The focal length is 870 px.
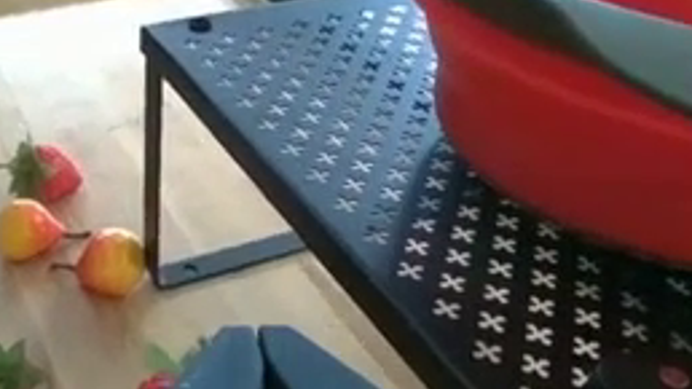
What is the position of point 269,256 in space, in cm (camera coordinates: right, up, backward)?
(-4.0, -3.1, -44.4)

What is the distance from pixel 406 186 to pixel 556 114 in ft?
0.208

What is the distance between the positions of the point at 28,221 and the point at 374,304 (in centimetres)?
23.9

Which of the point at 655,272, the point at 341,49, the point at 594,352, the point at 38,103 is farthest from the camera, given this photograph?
the point at 38,103

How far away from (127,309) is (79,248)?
2.11 inches

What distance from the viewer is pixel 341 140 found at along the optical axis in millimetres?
289

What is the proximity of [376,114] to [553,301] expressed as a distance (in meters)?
0.099

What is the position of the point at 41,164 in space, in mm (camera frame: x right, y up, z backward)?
(-161, 16, -444)

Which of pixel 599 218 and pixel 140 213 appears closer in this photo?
pixel 599 218

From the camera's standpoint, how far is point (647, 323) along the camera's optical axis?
9.20 inches

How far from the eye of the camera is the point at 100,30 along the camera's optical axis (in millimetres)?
634

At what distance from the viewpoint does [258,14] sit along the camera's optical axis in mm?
360

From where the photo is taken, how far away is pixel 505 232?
0.849 feet

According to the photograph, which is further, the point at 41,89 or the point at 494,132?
the point at 41,89

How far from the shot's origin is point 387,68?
33.2 cm

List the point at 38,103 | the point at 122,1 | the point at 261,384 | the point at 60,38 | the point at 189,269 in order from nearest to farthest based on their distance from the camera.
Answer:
the point at 261,384 → the point at 189,269 → the point at 38,103 → the point at 60,38 → the point at 122,1

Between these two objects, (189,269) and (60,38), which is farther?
(60,38)

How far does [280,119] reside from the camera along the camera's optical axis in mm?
295

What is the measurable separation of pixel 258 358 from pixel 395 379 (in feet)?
0.999

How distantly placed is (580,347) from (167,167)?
323 mm

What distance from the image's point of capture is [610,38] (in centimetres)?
17.5

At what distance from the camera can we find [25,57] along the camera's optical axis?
59.1cm

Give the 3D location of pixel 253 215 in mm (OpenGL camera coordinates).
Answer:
(-51, -12, -472)
